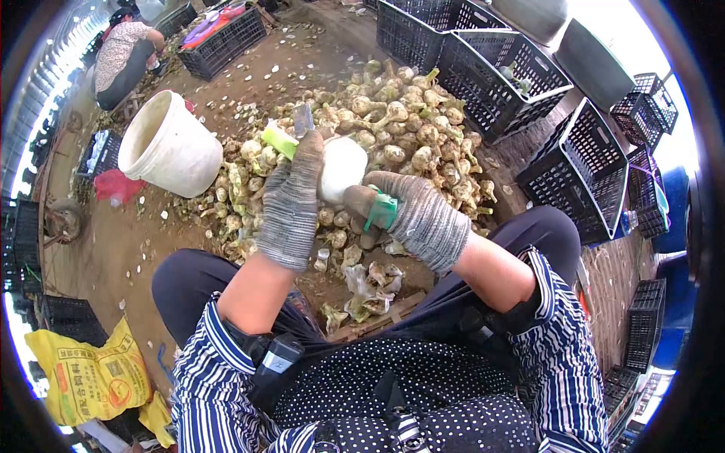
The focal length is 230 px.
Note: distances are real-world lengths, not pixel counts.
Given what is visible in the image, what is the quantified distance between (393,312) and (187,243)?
72.0 cm

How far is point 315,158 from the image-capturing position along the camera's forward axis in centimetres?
19.7

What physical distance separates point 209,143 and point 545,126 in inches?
49.69

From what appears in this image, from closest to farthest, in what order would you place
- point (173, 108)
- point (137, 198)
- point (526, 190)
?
point (173, 108)
point (526, 190)
point (137, 198)

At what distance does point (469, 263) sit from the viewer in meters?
0.183

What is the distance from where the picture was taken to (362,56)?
2.603ft

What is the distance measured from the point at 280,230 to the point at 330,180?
65mm

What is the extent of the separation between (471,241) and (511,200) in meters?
0.524

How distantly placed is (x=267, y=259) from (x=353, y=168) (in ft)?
0.387

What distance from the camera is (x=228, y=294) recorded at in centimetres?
19.7

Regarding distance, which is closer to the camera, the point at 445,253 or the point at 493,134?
the point at 445,253

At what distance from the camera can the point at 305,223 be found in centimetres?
20.4

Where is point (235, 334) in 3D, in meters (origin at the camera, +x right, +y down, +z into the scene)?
(-0.111, 0.104, 0.187)

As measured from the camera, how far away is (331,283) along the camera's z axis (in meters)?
0.652

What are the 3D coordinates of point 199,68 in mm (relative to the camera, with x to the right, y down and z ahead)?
(-779, -817, 799)

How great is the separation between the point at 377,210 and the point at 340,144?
74 mm

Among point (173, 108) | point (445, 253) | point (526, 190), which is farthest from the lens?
point (526, 190)

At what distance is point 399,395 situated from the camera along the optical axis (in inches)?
7.81

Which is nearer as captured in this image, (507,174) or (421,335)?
(421,335)

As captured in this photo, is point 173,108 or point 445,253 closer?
point 445,253

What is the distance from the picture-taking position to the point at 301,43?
87.0 cm

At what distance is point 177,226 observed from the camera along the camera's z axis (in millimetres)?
697

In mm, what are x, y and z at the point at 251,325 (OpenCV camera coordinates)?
(-94, 95, 193)
